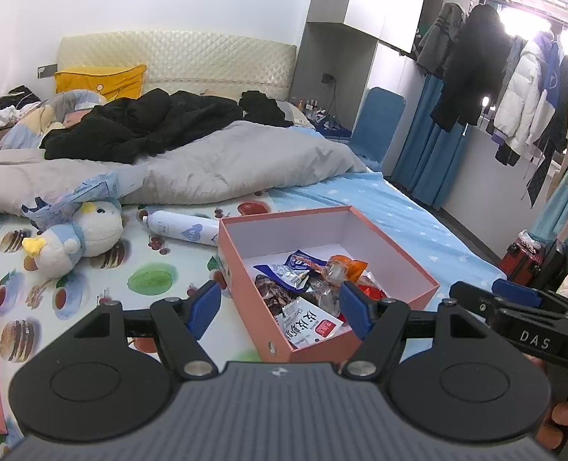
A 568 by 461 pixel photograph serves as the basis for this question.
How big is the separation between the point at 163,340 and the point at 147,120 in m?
0.949

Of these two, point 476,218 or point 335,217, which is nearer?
point 335,217

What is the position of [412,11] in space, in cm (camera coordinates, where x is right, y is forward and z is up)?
(104.1, 149.8, 173.6)

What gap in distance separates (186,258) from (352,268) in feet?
1.152

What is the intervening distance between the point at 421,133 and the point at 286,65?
54.62 inches

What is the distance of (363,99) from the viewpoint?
1.917 m

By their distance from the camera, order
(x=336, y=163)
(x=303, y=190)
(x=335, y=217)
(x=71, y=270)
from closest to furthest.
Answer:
(x=71, y=270), (x=335, y=217), (x=303, y=190), (x=336, y=163)

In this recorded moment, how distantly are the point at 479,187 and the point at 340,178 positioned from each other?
172.9 cm

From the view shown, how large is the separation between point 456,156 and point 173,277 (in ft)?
7.962

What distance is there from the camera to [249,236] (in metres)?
0.581

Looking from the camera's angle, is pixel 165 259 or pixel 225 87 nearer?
pixel 165 259

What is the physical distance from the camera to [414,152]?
2398 millimetres

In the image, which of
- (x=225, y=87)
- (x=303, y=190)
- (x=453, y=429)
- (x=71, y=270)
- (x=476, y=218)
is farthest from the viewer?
(x=476, y=218)

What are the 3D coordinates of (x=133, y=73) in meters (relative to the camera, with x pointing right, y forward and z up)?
(-0.973, 1.373, 1.008)

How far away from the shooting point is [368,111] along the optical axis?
1.905 m

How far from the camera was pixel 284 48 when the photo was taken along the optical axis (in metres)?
1.826

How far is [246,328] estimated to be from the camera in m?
0.469

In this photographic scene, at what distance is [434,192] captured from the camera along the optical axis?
229.1 centimetres

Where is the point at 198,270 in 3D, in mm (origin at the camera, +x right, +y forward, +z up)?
(-178, 557, -85)

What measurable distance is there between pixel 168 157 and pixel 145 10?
150.6cm

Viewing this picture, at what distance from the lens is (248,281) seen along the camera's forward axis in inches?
16.39

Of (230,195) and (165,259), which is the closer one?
(165,259)

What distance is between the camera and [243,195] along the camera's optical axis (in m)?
0.802
